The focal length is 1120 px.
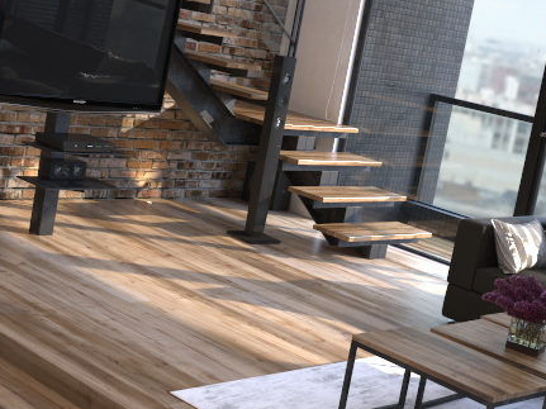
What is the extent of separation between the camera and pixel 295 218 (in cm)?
827

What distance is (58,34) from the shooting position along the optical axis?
596cm

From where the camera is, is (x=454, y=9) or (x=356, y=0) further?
(x=356, y=0)

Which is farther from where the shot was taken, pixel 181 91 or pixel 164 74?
pixel 181 91

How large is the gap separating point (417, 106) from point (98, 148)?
257 centimetres

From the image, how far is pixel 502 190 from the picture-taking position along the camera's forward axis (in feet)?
24.1

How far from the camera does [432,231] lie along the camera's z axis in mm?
7714

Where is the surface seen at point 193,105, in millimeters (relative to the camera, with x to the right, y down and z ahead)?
(-524, -650, 7344)

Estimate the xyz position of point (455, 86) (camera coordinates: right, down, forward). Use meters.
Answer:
(1.23, -0.80, 7.57)

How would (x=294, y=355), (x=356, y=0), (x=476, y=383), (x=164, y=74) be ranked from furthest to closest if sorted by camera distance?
1. (x=356, y=0)
2. (x=164, y=74)
3. (x=294, y=355)
4. (x=476, y=383)

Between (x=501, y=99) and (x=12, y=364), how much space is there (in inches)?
156

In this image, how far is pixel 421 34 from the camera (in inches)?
305

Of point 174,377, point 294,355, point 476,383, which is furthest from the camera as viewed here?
point 294,355

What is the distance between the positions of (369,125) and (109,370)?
403cm

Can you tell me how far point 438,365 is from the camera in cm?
413

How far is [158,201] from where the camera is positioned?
26.1ft

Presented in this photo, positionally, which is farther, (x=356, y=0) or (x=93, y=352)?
(x=356, y=0)

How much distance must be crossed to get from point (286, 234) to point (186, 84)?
1230 mm

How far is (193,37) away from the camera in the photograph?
7102mm

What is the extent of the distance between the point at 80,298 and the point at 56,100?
126 centimetres

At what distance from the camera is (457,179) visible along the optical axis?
757cm

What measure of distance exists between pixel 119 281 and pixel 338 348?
121 cm

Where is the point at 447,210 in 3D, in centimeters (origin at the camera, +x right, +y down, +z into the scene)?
(118, 4, 763)
